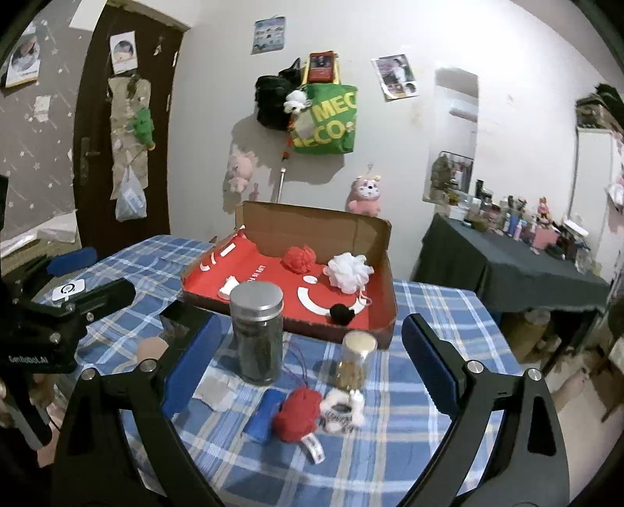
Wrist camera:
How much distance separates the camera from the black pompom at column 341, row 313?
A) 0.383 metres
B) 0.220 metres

A

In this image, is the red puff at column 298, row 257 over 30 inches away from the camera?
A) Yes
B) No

B

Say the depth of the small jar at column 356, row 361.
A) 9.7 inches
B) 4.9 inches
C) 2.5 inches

A

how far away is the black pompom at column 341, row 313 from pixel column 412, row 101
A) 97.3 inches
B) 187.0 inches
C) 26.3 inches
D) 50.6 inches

D

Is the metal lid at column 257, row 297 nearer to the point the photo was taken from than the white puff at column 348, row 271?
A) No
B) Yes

B

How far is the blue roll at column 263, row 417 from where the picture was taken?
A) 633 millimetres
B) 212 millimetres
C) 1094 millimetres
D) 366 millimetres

B

